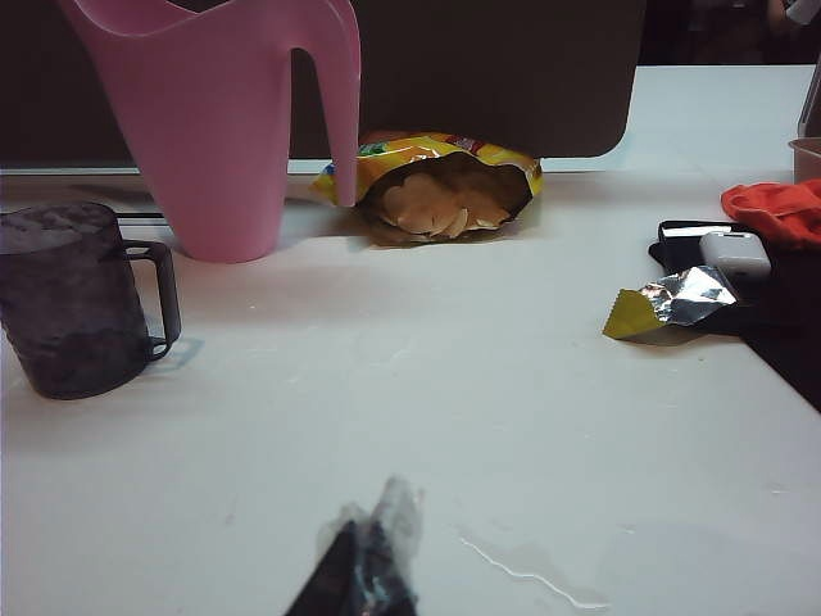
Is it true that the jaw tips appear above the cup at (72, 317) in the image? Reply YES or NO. NO.
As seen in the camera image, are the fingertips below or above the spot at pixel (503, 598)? In the camera image, the fingertips are above the spot at pixel (503, 598).
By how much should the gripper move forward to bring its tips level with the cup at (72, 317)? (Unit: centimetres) About 21.1 cm along the axis.
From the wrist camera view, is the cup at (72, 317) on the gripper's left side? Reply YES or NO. YES
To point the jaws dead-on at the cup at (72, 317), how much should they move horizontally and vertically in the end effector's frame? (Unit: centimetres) Move 18.9 cm to the left and 9.6 cm down.
